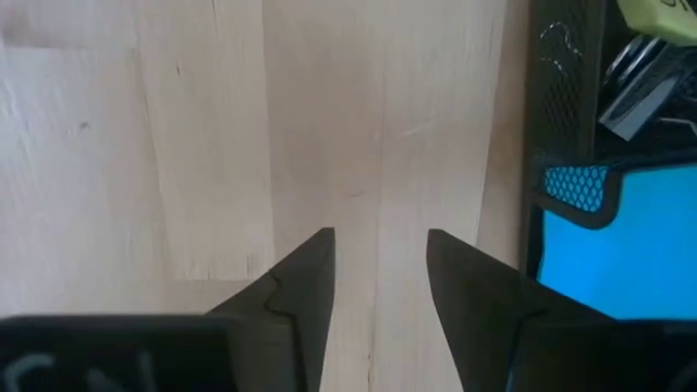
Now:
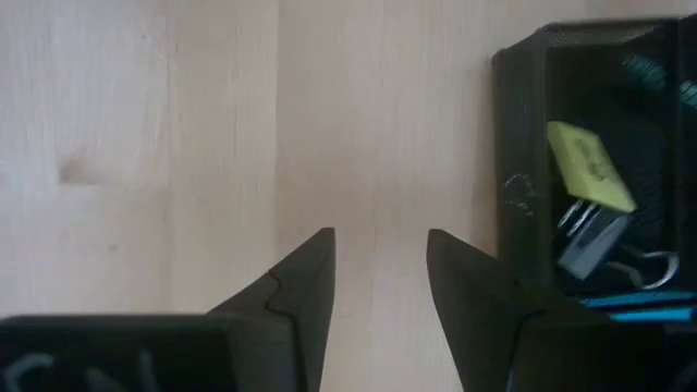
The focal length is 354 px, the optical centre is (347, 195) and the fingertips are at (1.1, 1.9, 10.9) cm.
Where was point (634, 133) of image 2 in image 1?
out of view
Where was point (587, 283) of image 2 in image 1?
[633, 142]
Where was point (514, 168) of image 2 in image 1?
[552, 16]
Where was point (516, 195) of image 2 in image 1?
[552, 51]
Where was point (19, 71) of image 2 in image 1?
out of view
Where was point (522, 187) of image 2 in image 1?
[560, 42]
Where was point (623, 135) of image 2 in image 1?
out of view
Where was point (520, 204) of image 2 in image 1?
[556, 62]
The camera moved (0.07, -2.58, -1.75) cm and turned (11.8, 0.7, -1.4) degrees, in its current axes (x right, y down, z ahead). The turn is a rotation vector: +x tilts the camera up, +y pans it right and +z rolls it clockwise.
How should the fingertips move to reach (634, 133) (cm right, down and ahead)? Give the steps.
Same point in image 1: out of view, so can't triangulate
Depth by eye ≈ 14.2 cm
Right of the camera ≈ 11.7 cm
Down from the camera ≈ -2.5 cm
From the fingertips = (right, down, depth) − fingertips = (11.7, -2.5, 14.2) − (1.1, 1.9, 10.9) = (10.6, -4.4, 3.3) cm
Between the fingers? no
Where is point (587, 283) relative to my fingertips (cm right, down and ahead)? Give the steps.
Same point in image 1: (633, 142)
Lens distortion: small
With the camera's turn undone = (633, 142) rotated by (-11.8, -0.7, 1.4) degrees = (624, 222)
Parallax in y = 222 − 283 = -61 px
Pixels from centre = 222 − 195 = 27 px
Depth = (focal length × move down − pixels from centre × move ahead) / parallax = (354 × (-2.58) − 27 × (-1.75)) / (-61) = (-913.32 − (-47.25)) / (-61) = -866.07 / (-61) = 14.2 cm
Right of the camera ≈ 9.8 cm
Down from the camera ≈ 3.6 cm
From the fingertips = (right, down, depth) − fingertips = (9.8, 3.6, 14.2) − (1.1, 1.9, 10.9) = (8.7, 1.7, 3.3) cm
Between the fingers? no
